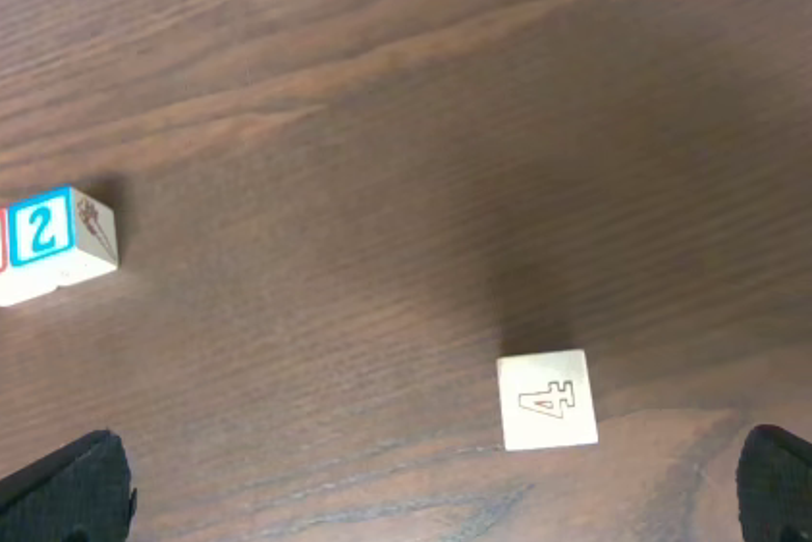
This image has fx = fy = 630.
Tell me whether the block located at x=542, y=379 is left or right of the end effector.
To grasp the block located at x=542, y=379, the jaws have to slide right.

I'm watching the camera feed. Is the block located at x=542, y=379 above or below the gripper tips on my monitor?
In the image, the block located at x=542, y=379 is above the gripper tips.

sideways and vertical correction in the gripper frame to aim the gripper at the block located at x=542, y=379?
To line the gripper up with the block located at x=542, y=379 in its own frame, it should move 3.8 cm to the right and 5.3 cm down.

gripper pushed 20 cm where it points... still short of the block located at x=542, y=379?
no

